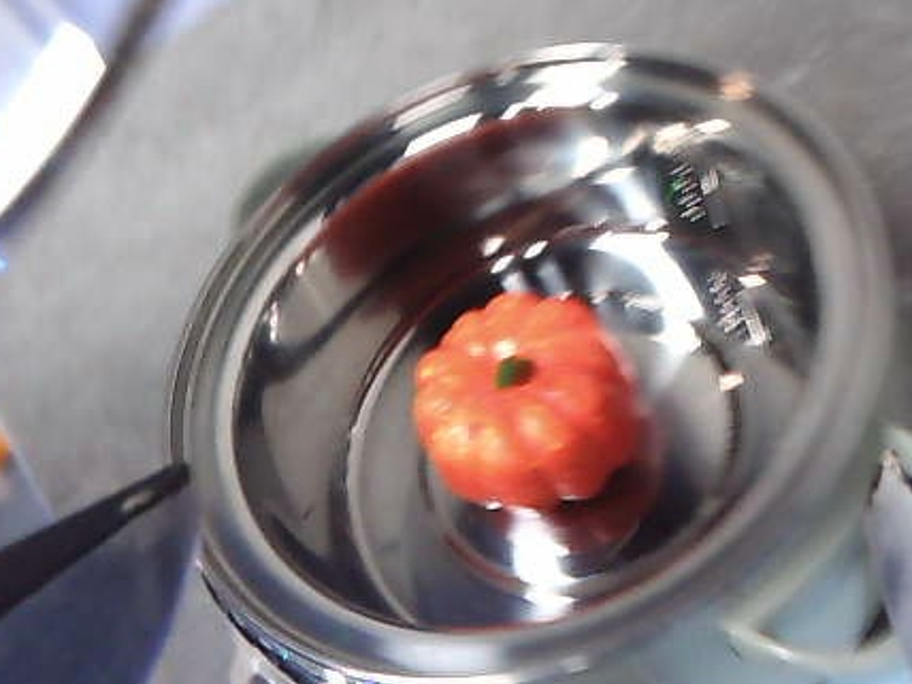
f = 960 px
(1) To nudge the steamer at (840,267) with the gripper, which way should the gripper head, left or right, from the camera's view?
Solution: Right.
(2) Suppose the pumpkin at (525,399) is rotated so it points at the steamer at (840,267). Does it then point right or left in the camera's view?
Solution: Right.
